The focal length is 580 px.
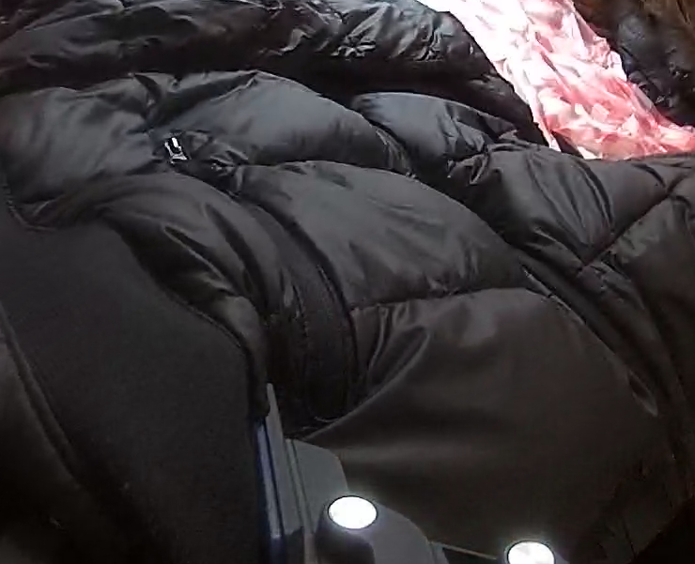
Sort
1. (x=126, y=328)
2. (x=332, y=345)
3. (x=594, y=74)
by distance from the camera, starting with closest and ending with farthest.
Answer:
1. (x=126, y=328)
2. (x=332, y=345)
3. (x=594, y=74)

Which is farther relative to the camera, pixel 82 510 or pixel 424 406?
pixel 424 406

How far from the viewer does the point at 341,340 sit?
0.473ft

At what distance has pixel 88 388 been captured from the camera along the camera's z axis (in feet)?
0.268

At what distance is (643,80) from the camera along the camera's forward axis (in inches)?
43.38

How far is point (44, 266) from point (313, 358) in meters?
0.066

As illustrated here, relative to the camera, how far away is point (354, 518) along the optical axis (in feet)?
0.262

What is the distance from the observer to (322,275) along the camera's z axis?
0.149 m

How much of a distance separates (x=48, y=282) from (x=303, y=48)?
0.176m

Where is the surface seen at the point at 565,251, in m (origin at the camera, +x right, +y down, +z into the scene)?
(0.086, -0.011, 0.216)

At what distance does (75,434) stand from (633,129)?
0.995 metres

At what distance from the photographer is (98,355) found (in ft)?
0.288

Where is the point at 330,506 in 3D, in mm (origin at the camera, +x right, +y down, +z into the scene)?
(-1, 33, 82)

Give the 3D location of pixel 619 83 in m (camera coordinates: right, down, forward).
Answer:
(0.555, -0.375, 1.015)

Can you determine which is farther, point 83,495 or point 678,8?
point 678,8

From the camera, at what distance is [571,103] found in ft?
2.678

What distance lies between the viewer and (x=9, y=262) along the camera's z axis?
0.318 ft

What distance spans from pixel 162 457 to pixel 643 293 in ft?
0.623

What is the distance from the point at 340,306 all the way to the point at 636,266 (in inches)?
5.16

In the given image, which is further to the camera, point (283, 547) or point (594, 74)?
point (594, 74)

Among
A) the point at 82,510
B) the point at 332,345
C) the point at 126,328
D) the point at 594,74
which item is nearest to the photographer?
the point at 82,510

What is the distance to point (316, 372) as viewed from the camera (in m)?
0.140
